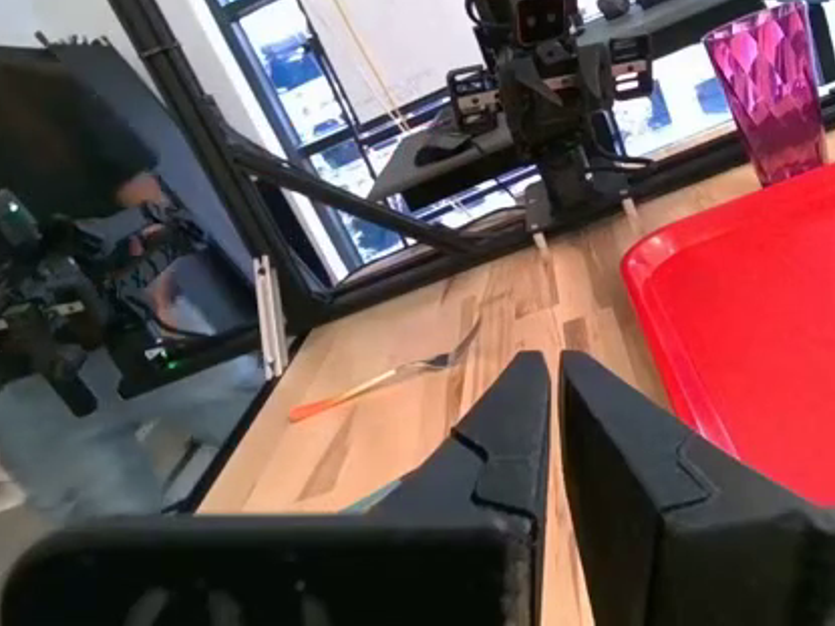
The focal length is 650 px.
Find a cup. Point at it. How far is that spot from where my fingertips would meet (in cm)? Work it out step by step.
Where the fingertips would meet: at (559, 376), depth ~ 10.9 cm
Cup: at (761, 45), depth ~ 57.6 cm
Ahead = object depth - fingertip depth = 57.6 - 10.9 = 46.7 cm
Right of the fingertips ~ 22.5 cm
Down from the fingertips ~ -21.4 cm
Distance = sqrt(ahead**2 + right**2 + down**2) = sqrt(46.7**2 + 22.5**2 + (-21.4)**2) = 56.1 cm
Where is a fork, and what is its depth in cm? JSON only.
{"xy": [439, 363], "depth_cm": 58.7}
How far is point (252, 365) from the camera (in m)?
0.842
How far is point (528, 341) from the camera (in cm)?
55.6
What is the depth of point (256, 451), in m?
0.570
